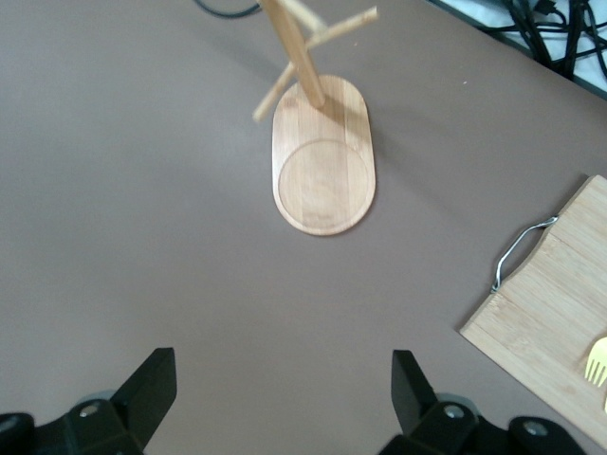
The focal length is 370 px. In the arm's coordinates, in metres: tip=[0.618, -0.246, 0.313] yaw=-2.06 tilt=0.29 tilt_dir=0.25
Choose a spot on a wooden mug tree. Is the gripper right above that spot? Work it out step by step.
Wooden mug tree: at (323, 168)
Spot straight below the gripper: (348, 308)
Offset right in the picture ≈ -0.024 m
Offset up in the picture ≈ 0.185 m
Picture right, in the arm's axes = (cos(yaw), sin(yaw)) = (cos(-2.06), sin(-2.06)) = (-0.470, -0.883)
Picture up, in the arm's axes = (-sin(yaw), cos(yaw)) = (0.883, -0.470)
Move = offset right × picture right + offset up × picture up = -0.024 × (-0.470, -0.883) + 0.185 × (0.883, -0.470) = (0.175, -0.066) m
Goal = tip + move = (0.618, -0.246) + (0.175, -0.066) = (0.793, -0.312) m
Length of the move = √(0.175² + (-0.066)²) = 0.187 m
Lined up (within 0.02 m)? 0.187 ≥ 0.02, so no
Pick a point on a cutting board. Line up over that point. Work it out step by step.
Cutting board: at (538, 327)
Spot straight below the gripper: (348, 308)
Offset right in the picture ≈ 0.216 m
Offset up in the picture ≈ -0.021 m
Picture right, in the arm's axes = (cos(yaw), sin(yaw)) = (cos(-2.06), sin(-2.06)) = (-0.470, -0.883)
Picture up, in the arm's axes = (-sin(yaw), cos(yaw)) = (0.883, -0.470)
Move = offset right × picture right + offset up × picture up = 0.216 × (-0.470, -0.883) + (-0.021) × (0.883, -0.470) = (-0.120, -0.181) m
Goal = tip + move = (0.618, -0.246) + (-0.120, -0.181) = (0.498, -0.427) m
Length of the move = √((-0.120)² + (-0.181)²) = 0.217 m
Lined up before moving (within 0.02 m)? 0.217 ≥ 0.02, so no
